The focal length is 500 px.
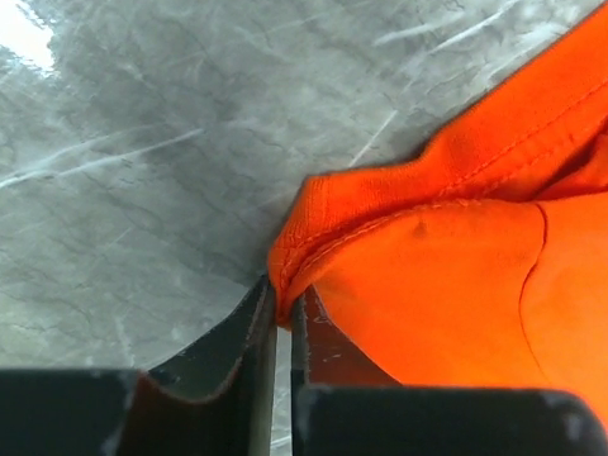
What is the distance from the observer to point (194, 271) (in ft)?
0.473

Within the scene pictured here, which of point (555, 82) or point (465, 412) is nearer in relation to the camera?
point (465, 412)

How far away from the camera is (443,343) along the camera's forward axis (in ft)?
0.561

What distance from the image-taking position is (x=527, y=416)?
3.2cm

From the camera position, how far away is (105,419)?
0.034 m

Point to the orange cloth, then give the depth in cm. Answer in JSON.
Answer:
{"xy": [474, 278], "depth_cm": 15.5}

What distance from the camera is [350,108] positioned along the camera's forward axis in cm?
13.1

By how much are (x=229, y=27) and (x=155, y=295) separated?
78 millimetres

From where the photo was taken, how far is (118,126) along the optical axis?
0.386 feet

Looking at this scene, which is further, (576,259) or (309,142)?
(576,259)

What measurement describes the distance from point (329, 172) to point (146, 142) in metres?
0.049

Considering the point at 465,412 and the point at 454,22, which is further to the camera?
the point at 454,22

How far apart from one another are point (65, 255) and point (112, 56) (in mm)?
54

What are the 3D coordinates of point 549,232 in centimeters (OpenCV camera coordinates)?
(7.3, 0.1, 14.6)

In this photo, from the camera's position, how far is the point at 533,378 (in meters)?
0.192

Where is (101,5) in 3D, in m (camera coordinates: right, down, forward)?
(-0.043, -0.047, 0.104)

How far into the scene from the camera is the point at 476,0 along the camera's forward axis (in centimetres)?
12.5
